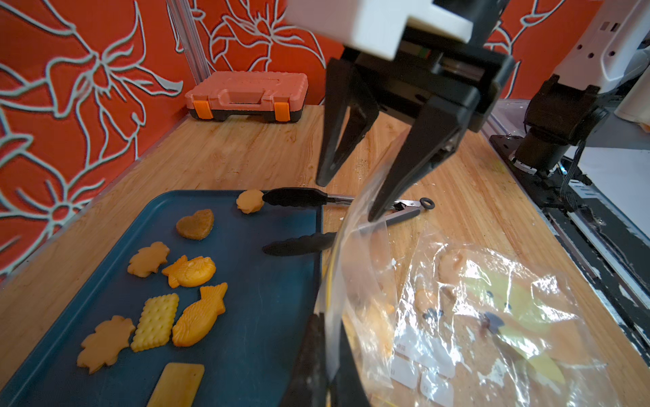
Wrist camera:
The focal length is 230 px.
Report the depth value at the tray @ (263, 317). Give it in meters. Just the number.
0.242

Is the tray @ (263, 317) right of the gripper or left of it?
left

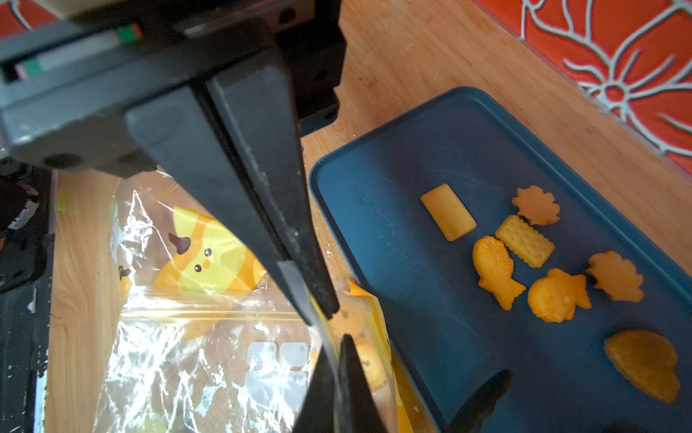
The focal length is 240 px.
Report the depth value at the cookies. Give it in meters. Just the number.
0.248

Is the dark blue rectangular tray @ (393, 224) right of the gripper or left of it?
right

